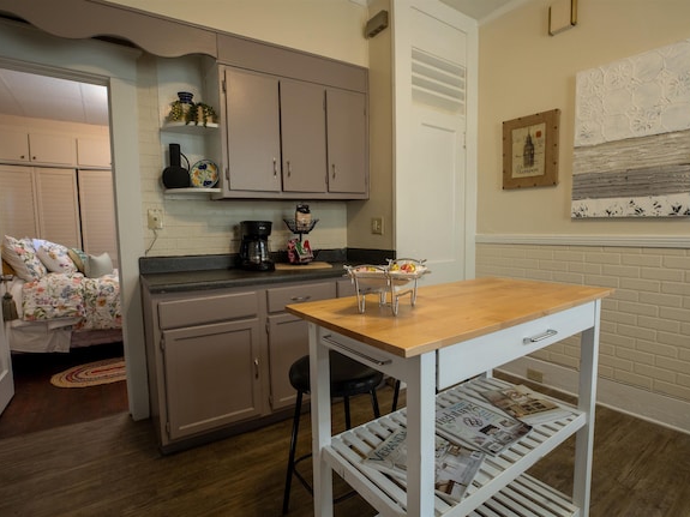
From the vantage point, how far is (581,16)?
2393mm

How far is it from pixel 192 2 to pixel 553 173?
8.15 ft

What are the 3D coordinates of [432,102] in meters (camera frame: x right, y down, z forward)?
(0.67, -1.18, 2.89)

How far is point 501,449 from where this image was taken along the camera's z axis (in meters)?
1.22

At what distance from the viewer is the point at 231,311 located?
82.4 inches

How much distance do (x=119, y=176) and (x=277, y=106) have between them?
1.03 m

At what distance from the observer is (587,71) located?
237 cm

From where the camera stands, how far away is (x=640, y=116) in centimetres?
214

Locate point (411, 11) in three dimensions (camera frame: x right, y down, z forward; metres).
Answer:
(0.45, -1.69, 2.61)

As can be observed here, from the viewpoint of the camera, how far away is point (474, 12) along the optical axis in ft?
9.54

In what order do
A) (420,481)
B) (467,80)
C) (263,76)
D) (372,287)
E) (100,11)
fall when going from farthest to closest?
1. (467,80)
2. (263,76)
3. (100,11)
4. (372,287)
5. (420,481)

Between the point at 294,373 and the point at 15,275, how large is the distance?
11.3ft

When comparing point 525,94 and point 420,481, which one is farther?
point 525,94

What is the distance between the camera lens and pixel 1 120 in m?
4.96

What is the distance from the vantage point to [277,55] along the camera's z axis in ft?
7.98

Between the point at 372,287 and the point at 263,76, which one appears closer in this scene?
the point at 372,287

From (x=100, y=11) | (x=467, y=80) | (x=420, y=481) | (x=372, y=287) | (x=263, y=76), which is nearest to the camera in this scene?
(x=420, y=481)

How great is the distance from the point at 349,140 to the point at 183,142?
1098 millimetres

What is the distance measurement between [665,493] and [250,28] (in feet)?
10.6

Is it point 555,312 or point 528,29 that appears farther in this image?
point 528,29

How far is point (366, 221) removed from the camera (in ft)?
9.54

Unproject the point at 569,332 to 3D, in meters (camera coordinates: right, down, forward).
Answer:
(0.78, 0.26, 1.31)

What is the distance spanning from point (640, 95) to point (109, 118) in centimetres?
305
